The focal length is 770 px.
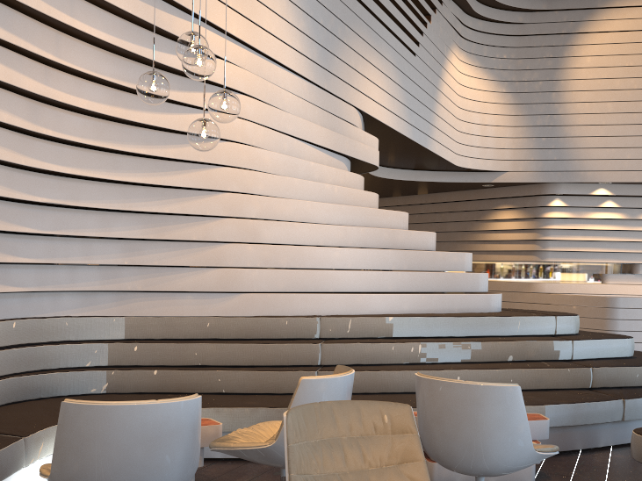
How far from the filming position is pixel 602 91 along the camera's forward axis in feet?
41.5

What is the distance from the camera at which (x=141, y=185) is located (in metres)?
5.27

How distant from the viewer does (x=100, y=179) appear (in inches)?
194

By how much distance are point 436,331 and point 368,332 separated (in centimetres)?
60

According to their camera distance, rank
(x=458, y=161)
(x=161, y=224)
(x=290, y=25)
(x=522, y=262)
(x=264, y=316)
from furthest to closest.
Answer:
(x=522, y=262) > (x=458, y=161) > (x=290, y=25) > (x=264, y=316) > (x=161, y=224)

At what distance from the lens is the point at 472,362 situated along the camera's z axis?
20.0ft

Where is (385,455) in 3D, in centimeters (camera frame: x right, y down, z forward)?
(25, 82, 293)

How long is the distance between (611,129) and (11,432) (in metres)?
11.0

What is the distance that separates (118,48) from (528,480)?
3.52 m

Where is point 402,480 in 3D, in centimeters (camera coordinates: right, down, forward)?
(31, 90, 289)

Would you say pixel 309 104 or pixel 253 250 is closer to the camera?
pixel 253 250

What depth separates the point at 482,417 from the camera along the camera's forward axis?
361 centimetres

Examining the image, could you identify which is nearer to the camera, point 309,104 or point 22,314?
point 22,314

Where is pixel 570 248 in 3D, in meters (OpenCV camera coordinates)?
(4.17, 0.15, 13.35)

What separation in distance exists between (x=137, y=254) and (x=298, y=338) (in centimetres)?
134

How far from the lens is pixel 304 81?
670cm

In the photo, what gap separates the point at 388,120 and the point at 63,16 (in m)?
5.30

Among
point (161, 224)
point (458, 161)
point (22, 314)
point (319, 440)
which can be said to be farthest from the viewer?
point (458, 161)

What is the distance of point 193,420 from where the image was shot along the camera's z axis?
3002mm

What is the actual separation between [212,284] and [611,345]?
136 inches

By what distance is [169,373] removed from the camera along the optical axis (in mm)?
5234

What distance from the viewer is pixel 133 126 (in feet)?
16.2

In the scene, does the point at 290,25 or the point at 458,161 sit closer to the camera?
the point at 290,25
